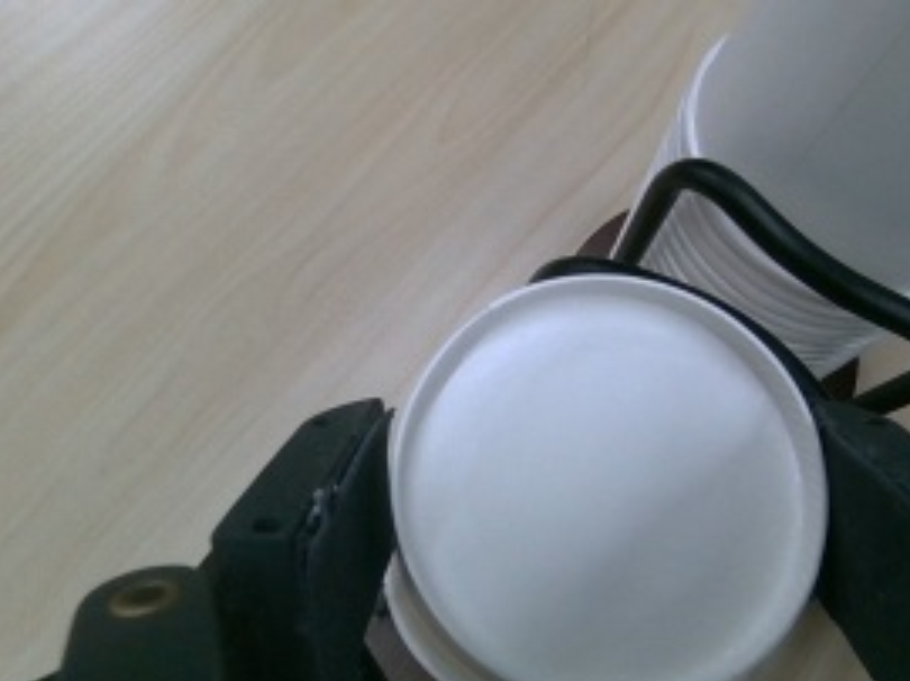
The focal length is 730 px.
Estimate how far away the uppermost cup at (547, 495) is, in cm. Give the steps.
Real span ≈ 5.2 cm
Endpoints: (392, 495), (824, 495)
Span in pixels = 824 - 392 = 432 px
Depth = focal length · real span / span in pixels = 730 · 5.2 / 432 = 8.8 cm
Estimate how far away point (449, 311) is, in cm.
25.5
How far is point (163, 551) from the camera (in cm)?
22.3
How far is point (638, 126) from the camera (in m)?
0.29
